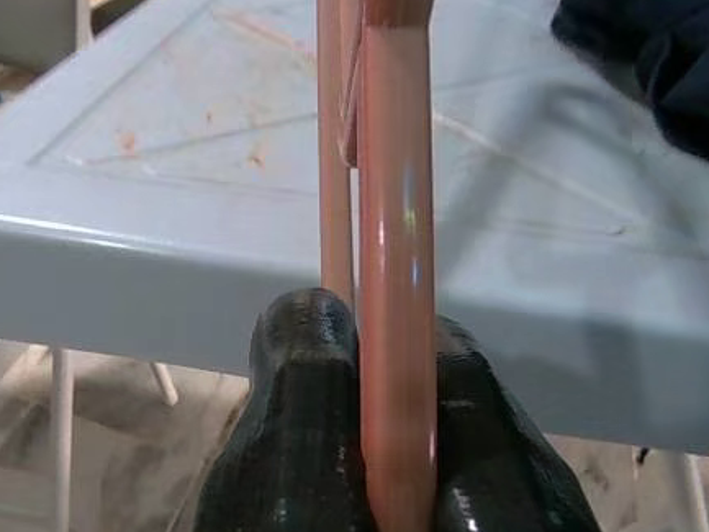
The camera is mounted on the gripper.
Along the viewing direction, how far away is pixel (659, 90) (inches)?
9.3in, roughly.
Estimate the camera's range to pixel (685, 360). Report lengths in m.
It's roughly 0.168m from the lens.
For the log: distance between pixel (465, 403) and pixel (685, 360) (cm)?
Roughly 12.4cm in a straight line.
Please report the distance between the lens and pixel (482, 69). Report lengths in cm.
29.5cm from the camera.
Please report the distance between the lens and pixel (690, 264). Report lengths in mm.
Its depth is about 185mm.
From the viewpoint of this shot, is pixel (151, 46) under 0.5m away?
yes
